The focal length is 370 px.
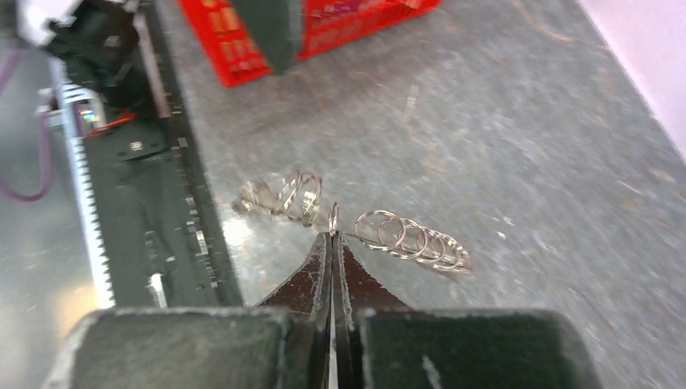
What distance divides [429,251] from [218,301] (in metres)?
0.28

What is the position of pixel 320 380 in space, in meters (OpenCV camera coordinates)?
(-0.004, 0.032, 0.061)

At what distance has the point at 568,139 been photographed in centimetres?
57.0

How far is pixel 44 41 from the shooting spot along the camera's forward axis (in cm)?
35.5

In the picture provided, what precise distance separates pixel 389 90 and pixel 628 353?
0.48m

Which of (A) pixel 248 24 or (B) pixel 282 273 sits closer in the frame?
(A) pixel 248 24

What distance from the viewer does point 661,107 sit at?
604 millimetres

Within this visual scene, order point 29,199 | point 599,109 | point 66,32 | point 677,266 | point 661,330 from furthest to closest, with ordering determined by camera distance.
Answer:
point 599,109
point 677,266
point 661,330
point 29,199
point 66,32

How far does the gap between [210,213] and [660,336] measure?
61.9cm

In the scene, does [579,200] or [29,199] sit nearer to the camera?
[29,199]

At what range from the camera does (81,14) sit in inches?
14.25

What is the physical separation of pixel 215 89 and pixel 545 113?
19.97 inches

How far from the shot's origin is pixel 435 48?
0.59 m

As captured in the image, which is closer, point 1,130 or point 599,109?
point 1,130

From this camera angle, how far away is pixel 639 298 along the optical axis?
50.2 cm

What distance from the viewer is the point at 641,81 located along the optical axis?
2.031 ft

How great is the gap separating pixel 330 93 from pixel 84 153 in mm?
340

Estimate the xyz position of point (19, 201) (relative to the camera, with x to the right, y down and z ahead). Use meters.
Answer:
(-0.398, 0.009, 0.438)

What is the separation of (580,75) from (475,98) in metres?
0.20

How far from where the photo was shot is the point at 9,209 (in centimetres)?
43.4

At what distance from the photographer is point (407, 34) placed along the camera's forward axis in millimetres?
593

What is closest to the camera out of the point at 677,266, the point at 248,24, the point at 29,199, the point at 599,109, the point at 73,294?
the point at 248,24

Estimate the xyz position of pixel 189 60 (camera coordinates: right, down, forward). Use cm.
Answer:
(-22.5, -19.6, 53.0)
